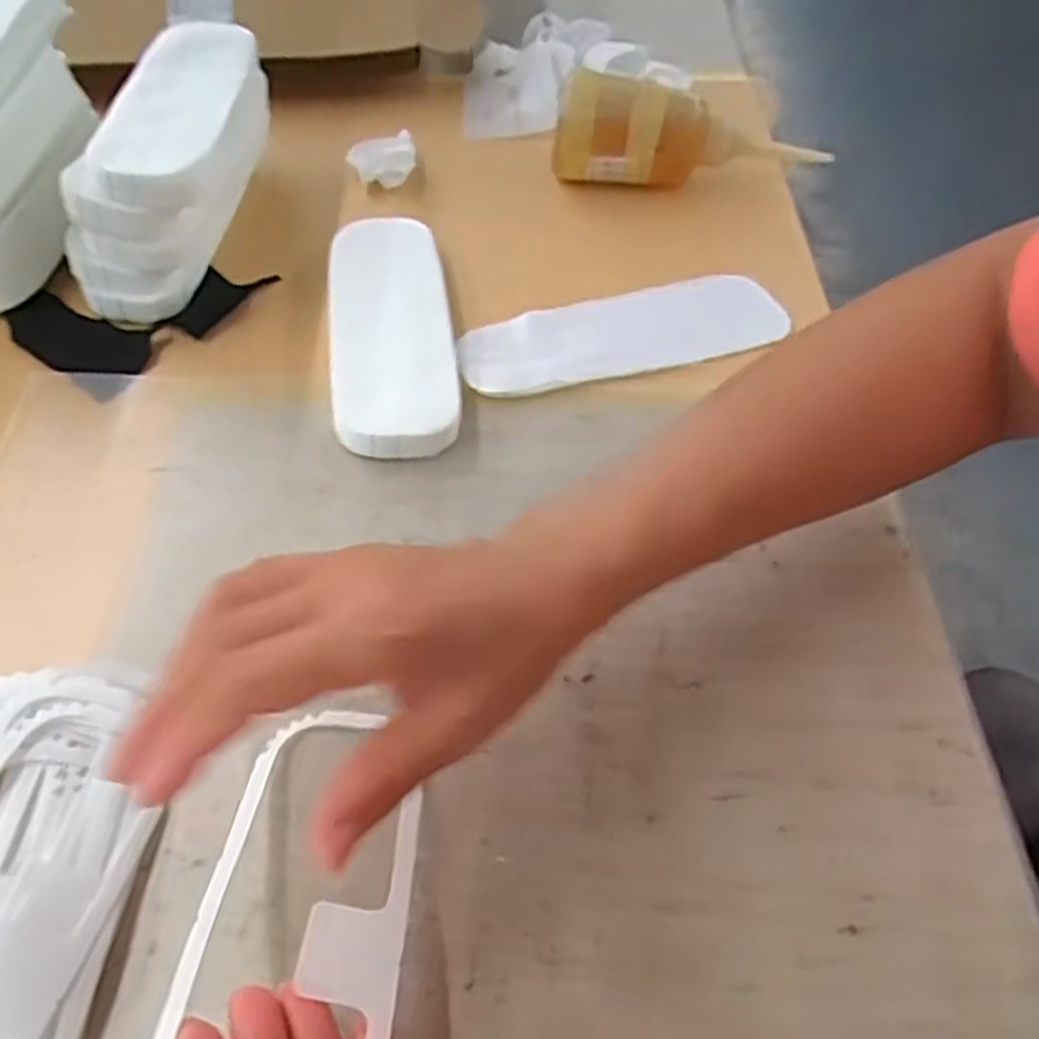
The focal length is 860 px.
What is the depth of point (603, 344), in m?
0.492
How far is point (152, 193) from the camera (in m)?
0.496
